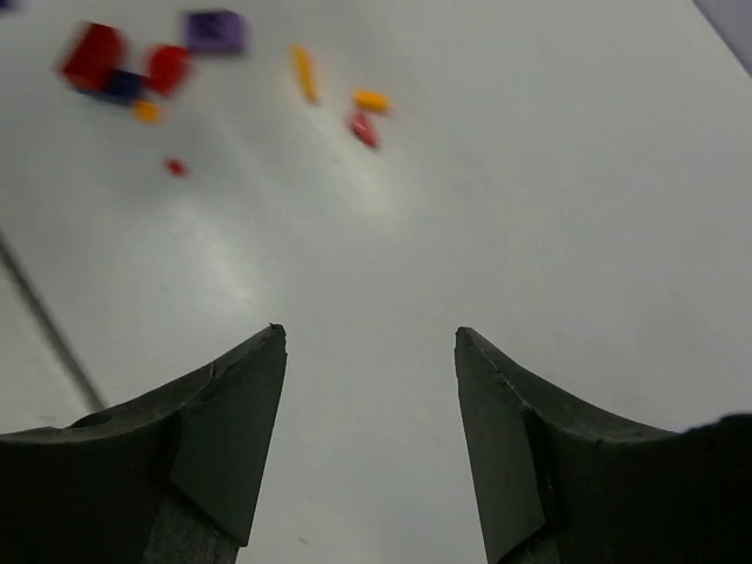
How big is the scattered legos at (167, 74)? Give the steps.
Actual size ≈ 5.0 cm
Edge pixels: (166, 96), (170, 45)
Size in the image = √((170 - 166)² + (96 - 45)²) = 51 px
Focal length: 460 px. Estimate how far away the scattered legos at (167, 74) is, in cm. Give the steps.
Distance = focal length × actual size / size in the image = 460 × 5.0 / 51 = 45.1 cm
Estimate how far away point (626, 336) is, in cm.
42.7
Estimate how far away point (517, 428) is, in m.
0.076
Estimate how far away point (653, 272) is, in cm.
42.9
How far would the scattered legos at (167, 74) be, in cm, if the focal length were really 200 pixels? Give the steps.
Distance = focal length × actual size / size in the image = 200 × 5.0 / 51 = 19.6 cm
